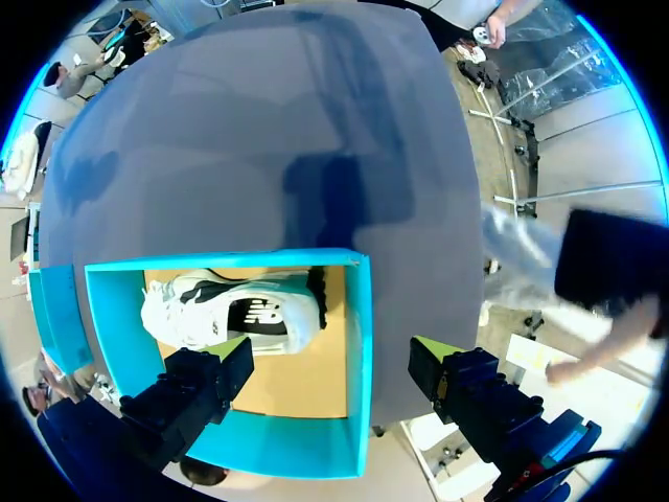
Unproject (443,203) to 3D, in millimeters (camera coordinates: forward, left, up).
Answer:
(306, -172, 82)

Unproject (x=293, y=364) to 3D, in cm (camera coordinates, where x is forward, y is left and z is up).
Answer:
(30.7, 6.1, -16.6)

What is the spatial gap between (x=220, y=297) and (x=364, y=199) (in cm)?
22.4

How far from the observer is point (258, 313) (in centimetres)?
25.7

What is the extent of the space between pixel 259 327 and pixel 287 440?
208 millimetres

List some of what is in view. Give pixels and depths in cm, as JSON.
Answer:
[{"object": "box", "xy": [361, 314], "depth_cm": 17.1}]

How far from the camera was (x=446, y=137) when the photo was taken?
0.300 metres

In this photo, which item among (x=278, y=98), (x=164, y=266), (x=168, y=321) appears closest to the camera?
(x=164, y=266)

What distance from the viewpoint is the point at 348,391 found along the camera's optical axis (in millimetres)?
290

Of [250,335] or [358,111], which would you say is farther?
[358,111]

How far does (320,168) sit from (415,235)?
0.551 ft

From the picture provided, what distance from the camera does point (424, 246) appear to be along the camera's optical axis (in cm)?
30.9

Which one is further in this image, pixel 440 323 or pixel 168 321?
pixel 440 323

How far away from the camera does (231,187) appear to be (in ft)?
0.965

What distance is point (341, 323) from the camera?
307 mm

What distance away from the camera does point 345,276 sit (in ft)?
0.979

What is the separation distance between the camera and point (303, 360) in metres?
0.308

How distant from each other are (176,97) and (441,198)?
54.5cm
